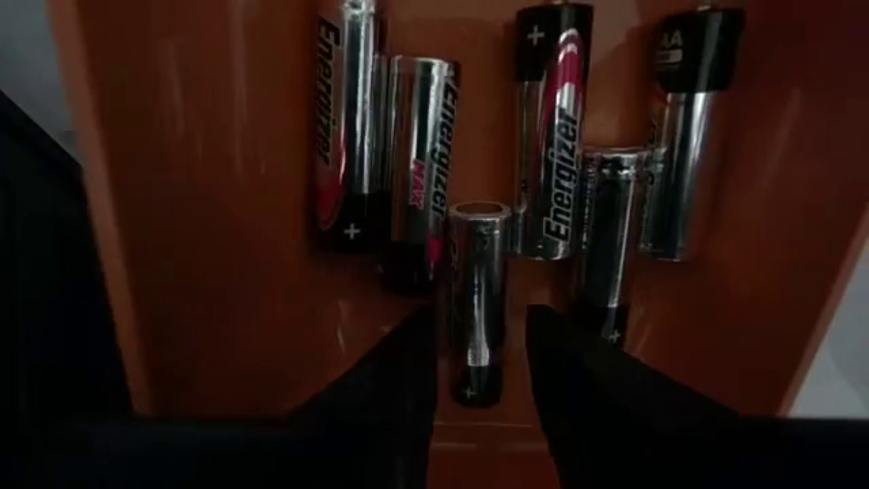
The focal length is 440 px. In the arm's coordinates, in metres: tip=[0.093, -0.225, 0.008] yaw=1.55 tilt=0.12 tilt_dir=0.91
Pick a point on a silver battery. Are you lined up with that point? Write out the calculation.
Silver battery: pixel (475, 303)
Where the gripper would land: (478, 325)
Error right in the image: about -0.002 m
Error up in the image: about 0.009 m
Image right, in the arm's axes = (cos(yaw), sin(yaw)) = (cos(1.55), sin(1.55)) = (0.021, 1.000)
Image up, in the arm's axes = (-sin(yaw), cos(yaw)) = (-1.000, 0.021)
Move = error right * image right + error up * image up = -0.002 * (0.021, 1.000) + 0.009 * (-1.000, 0.021) = (-0.009, -0.002) m
Goal = tip + move = (0.093, -0.225) + (-0.009, -0.002) = (0.084, -0.227) m
Distance to move = sqrt((-0.009)^2 + (-0.002)^2) = 0.009 m
Lined up (within 0.02 m)? 0.009 < 0.02, so yes
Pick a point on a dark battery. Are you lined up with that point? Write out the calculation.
Dark battery: pixel (350, 216)
Where the gripper would land: (478, 325)
Error right in the image: about -0.030 m
Error up in the image: about 0.029 m
Image right, in the arm's axes = (cos(yaw), sin(yaw)) = (cos(1.55), sin(1.55)) = (0.021, 1.000)
Image up, in the arm's axes = (-sin(yaw), cos(yaw)) = (-1.000, 0.021)
Move = error right * image right + error up * image up = -0.030 * (0.021, 1.000) + 0.029 * (-1.000, 0.021) = (-0.030, -0.029) m
Goal = tip + move = (0.093, -0.225) + (-0.030, -0.029) = (0.063, -0.254) m
Distance to move = sqrt((-0.030)^2 + (-0.029)^2) = 0.042 m
Lined up (within 0.02 m)? 0.042 >= 0.02, so no
